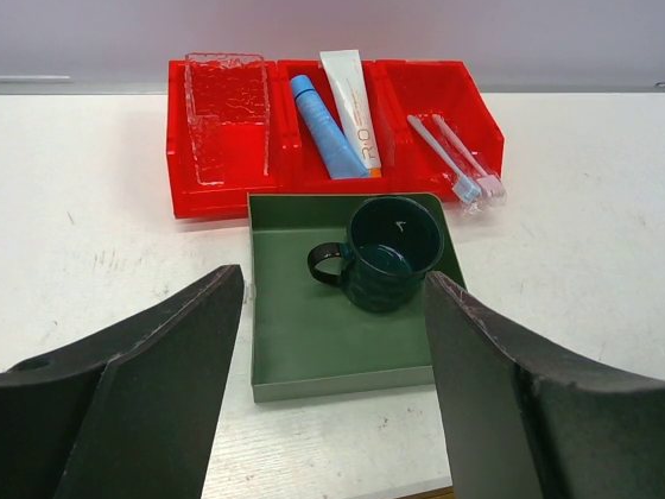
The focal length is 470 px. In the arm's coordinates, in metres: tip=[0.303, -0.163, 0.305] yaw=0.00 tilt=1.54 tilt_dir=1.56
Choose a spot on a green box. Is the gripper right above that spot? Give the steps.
Green box: at (318, 346)
Spot straight below the gripper: (281, 461)
Error right in the image ≈ 0.024 m
Error up in the image ≈ 0.099 m
Image right, in the arm's axes = (cos(yaw), sin(yaw)) = (cos(0.00), sin(0.00)) = (1.000, 0.000)
Image up, in the arm's axes = (-sin(yaw), cos(yaw)) = (0.000, 1.000)
Move = error right · image right + error up · image up = 0.024 · (1.000, 0.000) + 0.099 · (0.000, 1.000) = (0.024, 0.099) m
Goal = tip + move = (0.303, -0.163) + (0.024, 0.099) = (0.327, -0.064) m
Length of the move = √(0.024² + 0.099²) = 0.102 m
Lined up (within 0.02 m)? 0.102 ≥ 0.02, so no
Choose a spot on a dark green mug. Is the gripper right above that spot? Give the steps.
Dark green mug: at (394, 239)
Spot straight below the gripper: (281, 461)
Error right in the image ≈ 0.093 m
Error up in the image ≈ 0.205 m
Image right, in the arm's axes = (cos(yaw), sin(yaw)) = (cos(0.00), sin(0.00)) = (1.000, 0.000)
Image up, in the arm's axes = (-sin(yaw), cos(yaw)) = (0.000, 1.000)
Move = error right · image right + error up · image up = 0.093 · (1.000, 0.000) + 0.205 · (0.000, 1.000) = (0.093, 0.205) m
Goal = tip + move = (0.303, -0.163) + (0.093, 0.205) = (0.396, 0.042) m
Length of the move = √(0.093² + 0.205²) = 0.225 m
Lined up (within 0.02 m)? 0.225 ≥ 0.02, so no
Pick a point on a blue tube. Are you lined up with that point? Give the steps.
Blue tube: at (342, 162)
Spot straight below the gripper: (281, 461)
Error right in the image ≈ 0.036 m
Error up in the image ≈ 0.299 m
Image right, in the arm's axes = (cos(yaw), sin(yaw)) = (cos(0.00), sin(0.00)) = (1.000, 0.000)
Image up, in the arm's axes = (-sin(yaw), cos(yaw)) = (0.000, 1.000)
Move = error right · image right + error up · image up = 0.036 · (1.000, 0.000) + 0.299 · (0.000, 1.000) = (0.036, 0.299) m
Goal = tip + move = (0.303, -0.163) + (0.036, 0.299) = (0.339, 0.136) m
Length of the move = √(0.036² + 0.299²) = 0.301 m
Lined up (within 0.02 m)? 0.301 ≥ 0.02, so no
